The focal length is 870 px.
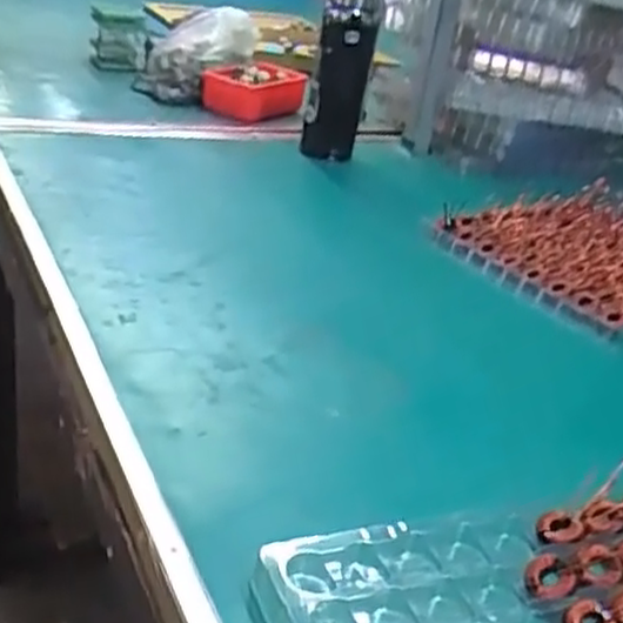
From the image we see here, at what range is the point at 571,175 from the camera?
1.356 m

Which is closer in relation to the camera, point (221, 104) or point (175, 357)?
point (175, 357)

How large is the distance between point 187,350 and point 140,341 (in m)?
0.045

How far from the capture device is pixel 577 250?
3.155ft

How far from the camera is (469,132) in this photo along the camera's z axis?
1.297 metres

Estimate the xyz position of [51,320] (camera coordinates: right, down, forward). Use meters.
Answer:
(-0.212, 0.007, 0.701)

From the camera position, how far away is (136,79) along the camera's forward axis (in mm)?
1392

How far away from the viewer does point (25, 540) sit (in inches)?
52.90

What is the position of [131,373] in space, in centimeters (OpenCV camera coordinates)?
(-13.5, 4.6, 64.4)

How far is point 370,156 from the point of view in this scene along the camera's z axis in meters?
1.332

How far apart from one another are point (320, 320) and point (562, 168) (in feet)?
2.337

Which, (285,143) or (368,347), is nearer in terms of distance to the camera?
(368,347)

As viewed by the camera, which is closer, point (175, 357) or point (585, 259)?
point (175, 357)

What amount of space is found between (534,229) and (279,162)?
0.405m

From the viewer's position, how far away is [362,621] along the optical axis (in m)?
0.437

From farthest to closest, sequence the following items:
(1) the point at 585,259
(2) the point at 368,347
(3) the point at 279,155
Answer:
(3) the point at 279,155 > (1) the point at 585,259 > (2) the point at 368,347

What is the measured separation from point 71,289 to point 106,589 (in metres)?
0.749

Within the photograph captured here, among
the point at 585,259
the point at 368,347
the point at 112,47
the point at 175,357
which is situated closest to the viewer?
the point at 175,357

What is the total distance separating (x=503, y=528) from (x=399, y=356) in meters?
0.221

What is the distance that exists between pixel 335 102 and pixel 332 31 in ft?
0.304

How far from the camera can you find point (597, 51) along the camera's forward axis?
4.240 feet

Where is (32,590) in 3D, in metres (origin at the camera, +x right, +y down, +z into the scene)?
(-0.440, 0.439, 1.330)

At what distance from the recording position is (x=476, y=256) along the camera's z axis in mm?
957
